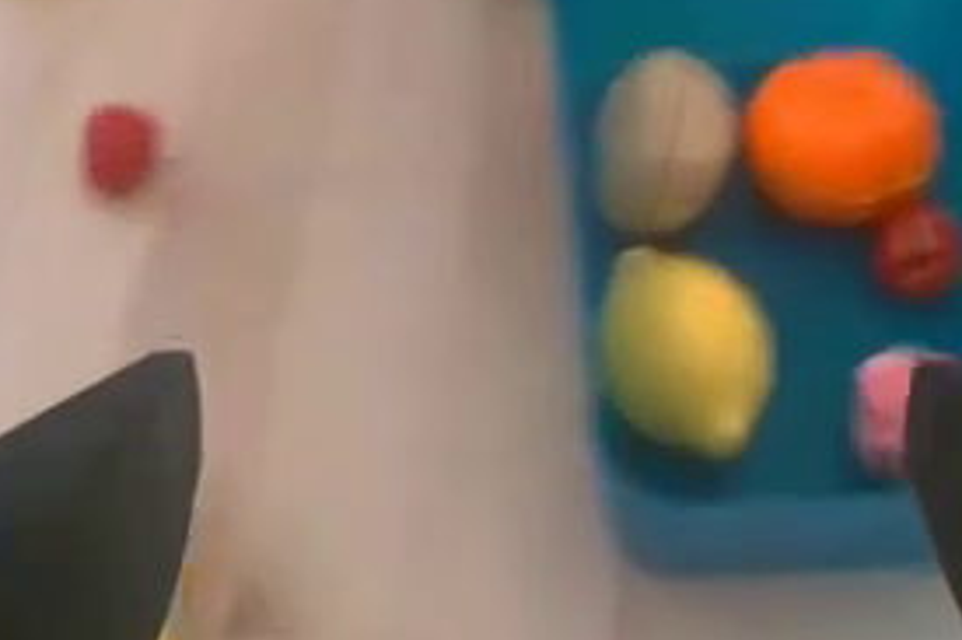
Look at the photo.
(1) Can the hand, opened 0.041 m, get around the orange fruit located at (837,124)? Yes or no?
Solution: No
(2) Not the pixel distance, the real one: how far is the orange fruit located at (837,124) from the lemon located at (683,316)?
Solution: 0.078 m
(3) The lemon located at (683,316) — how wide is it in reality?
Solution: 0.043 m
